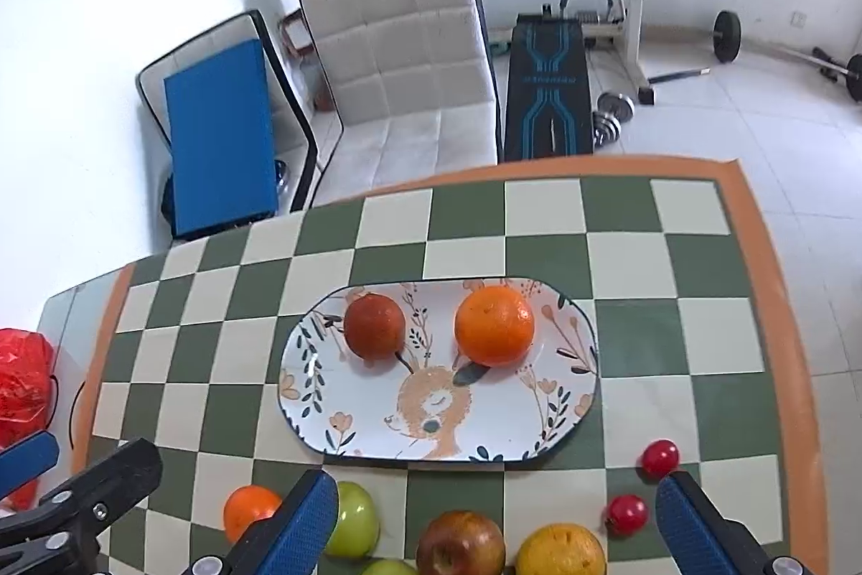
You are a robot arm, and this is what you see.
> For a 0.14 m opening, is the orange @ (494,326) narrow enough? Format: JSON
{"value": true}
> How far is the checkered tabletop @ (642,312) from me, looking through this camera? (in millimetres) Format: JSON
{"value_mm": 384}
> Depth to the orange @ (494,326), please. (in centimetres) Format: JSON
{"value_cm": 33.4}
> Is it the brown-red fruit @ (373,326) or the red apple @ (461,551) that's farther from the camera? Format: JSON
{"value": "brown-red fruit"}
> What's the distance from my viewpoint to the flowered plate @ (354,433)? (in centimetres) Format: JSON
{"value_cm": 35.9}
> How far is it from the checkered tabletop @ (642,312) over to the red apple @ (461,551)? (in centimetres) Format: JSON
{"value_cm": 25.4}
